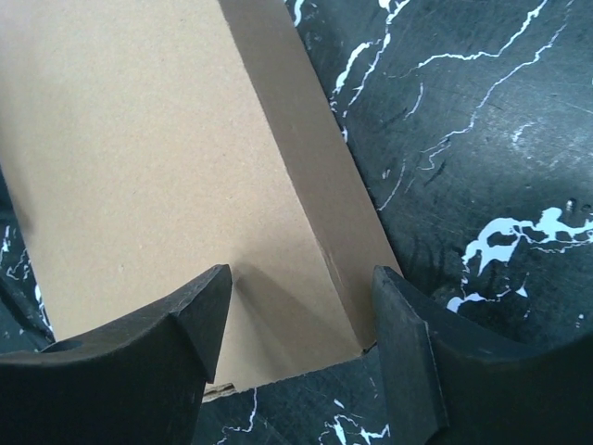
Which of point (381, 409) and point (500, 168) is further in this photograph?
point (381, 409)

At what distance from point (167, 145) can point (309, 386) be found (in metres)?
0.144

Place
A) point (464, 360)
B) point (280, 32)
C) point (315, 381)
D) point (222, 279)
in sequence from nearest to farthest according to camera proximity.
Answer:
point (464, 360), point (222, 279), point (280, 32), point (315, 381)

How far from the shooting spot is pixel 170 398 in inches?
3.52

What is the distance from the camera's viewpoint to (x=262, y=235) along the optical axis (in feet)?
0.483

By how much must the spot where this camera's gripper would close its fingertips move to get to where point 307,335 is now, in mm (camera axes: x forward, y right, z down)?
(-9, 3, 20)

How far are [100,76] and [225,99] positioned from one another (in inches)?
3.02

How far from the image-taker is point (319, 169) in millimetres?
158

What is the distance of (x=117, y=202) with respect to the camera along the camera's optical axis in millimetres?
189

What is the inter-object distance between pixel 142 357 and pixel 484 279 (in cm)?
14.2

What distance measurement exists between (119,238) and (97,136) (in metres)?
0.049

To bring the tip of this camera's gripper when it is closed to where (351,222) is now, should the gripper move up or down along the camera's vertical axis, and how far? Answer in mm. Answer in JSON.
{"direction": "up", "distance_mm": 19}

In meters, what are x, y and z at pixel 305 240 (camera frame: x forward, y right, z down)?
(0.138, 0.003, 0.006)

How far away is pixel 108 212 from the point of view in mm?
193

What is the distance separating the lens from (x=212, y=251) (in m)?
0.161

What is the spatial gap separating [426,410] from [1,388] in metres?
0.068

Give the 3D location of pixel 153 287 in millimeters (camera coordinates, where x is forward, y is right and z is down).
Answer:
(181, -63, 29)

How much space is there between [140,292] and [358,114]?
0.131 meters

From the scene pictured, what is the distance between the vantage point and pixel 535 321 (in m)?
0.157

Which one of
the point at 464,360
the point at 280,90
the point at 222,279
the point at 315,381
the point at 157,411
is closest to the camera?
the point at 464,360

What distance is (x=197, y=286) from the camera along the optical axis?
12.0 cm

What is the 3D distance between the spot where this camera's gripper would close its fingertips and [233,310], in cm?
3.1

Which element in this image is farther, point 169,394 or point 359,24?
point 359,24

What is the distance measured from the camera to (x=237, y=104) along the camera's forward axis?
148 millimetres

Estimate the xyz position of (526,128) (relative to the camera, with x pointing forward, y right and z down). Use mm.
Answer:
(154, 92, -37)

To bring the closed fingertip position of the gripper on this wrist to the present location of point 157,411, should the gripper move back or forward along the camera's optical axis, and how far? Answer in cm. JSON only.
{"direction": "back", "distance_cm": 6.7}

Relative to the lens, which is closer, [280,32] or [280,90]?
[280,90]
